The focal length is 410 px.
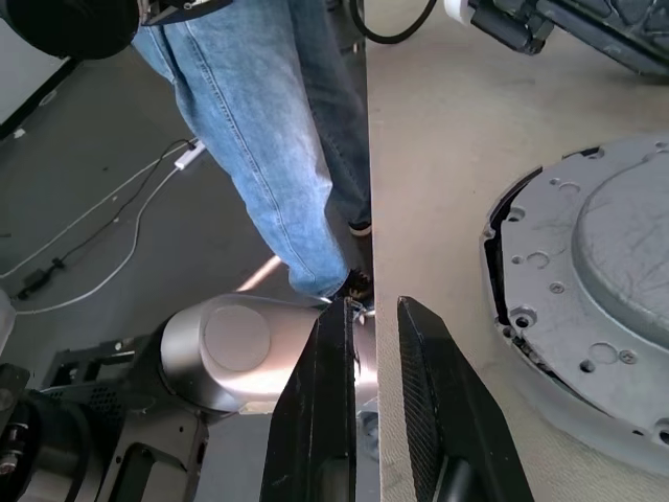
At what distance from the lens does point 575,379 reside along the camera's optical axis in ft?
0.327

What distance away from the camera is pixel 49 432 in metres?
0.205

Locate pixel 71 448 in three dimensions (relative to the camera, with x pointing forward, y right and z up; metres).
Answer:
(0.212, -0.133, -0.102)

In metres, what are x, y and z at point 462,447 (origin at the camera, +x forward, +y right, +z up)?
(0.062, 0.020, -0.029)

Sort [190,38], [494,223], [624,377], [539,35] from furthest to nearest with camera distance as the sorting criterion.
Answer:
[190,38]
[539,35]
[494,223]
[624,377]

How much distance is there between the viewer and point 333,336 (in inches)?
3.14

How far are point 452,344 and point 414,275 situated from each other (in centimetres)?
10.3

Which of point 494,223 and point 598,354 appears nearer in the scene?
point 598,354

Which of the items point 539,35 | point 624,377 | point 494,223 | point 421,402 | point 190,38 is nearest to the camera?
point 421,402

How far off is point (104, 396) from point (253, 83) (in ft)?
1.248

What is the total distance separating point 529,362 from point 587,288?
2.5 centimetres

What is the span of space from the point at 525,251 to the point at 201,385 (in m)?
0.234

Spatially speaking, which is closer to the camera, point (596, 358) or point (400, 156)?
point (596, 358)

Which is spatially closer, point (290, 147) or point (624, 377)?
point (624, 377)

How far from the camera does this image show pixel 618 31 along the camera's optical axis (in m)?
0.175

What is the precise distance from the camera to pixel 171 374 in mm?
283

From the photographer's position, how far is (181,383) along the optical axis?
11.13 inches

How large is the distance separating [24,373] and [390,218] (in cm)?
20.2

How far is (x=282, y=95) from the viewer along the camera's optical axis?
52.0 centimetres

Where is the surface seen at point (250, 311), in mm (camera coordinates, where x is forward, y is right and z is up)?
(313, -60, -45)

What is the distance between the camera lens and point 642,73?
192mm

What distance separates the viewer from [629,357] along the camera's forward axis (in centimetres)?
10.0

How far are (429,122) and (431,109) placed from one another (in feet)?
0.039
